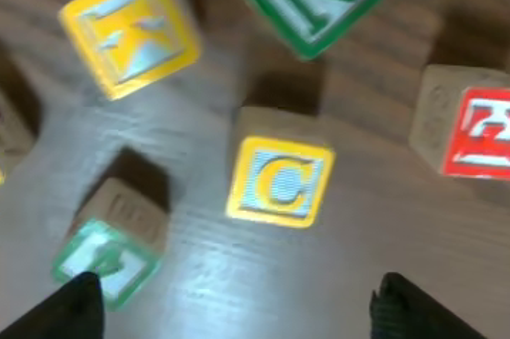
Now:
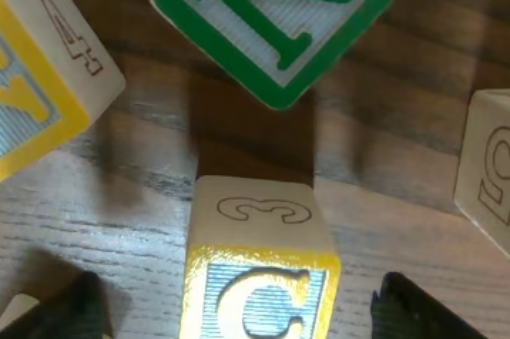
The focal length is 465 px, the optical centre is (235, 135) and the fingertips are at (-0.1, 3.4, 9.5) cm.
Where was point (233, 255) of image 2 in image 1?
[268, 147]
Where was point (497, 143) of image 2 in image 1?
[435, 97]
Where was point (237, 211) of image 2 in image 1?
[271, 123]
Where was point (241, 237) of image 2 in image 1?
[274, 136]
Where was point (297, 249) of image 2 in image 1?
[307, 146]
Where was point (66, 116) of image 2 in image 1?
[186, 51]
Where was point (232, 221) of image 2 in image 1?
[269, 128]
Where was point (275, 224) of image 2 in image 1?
[294, 132]
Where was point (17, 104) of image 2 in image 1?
[159, 42]
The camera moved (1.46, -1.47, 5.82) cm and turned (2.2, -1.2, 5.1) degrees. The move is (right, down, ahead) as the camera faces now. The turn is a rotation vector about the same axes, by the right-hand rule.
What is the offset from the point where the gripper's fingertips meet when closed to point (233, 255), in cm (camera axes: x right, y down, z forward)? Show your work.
Same point in image 1: (268, 147)
Lens distortion: small
Without the rotation = (268, 147) rotated by (-2.2, 1.2, -5.1) degrees = (280, 161)
Disparity in y = 161 − 255 = -94 px
Pixels from centre = 161 − 135 = 26 px
Depth = (focal length × move down − pixels from centre × move ahead) / disparity = (465 × (-1.47) − 26 × 5.82) / (-94) = (-683.55 − 151.32) / (-94) = -834.87 / (-94) = 8.9 cm
Right of the camera = (x − centre x) × depth / focal length = (233 − 235) × 8.9 / 465 = 0.0 cm
Down from the camera = (y − centre y) × depth / focal length = (255 − 135) × 8.9 / 465 = 2.3 cm
Offset = (right, down, depth) − fingertips = (0.0, 2.3, 8.9) − (-0.1, 3.4, 9.5) = (0.1, -1.1, -0.6) cm
Between the fingers? maybe
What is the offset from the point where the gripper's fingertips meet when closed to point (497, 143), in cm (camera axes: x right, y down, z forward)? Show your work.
Same point in image 1: (435, 97)
Lens distortion: small
Without the rotation = (435, 97) rotated by (-2.2, 1.2, -5.1) degrees = (443, 96)
Disparity in x = 443 − 497 = -54 px
Pixels from centre = 443 − 235 = 208 px
Depth = (focal length × move right − pixels from centre × move ahead) / disparity = (465 × 1.46 − 208 × 5.82) / (-54) = (678.9 − 1210.56) / (-54) = -531.66 / (-54) = 9.8 cm
Right of the camera = (x − centre x) × depth / focal length = (497 − 235) × 9.8 / 465 = 5.5 cm
Down from the camera = (y − centre y) × depth / focal length = (143 − 135) × 9.8 / 465 = 0.2 cm
Offset = (right, down, depth) − fingertips = (5.5, 0.2, 9.8) − (-0.1, 3.4, 9.5) = (5.6, -3.2, 0.3) cm
Between the fingers? no
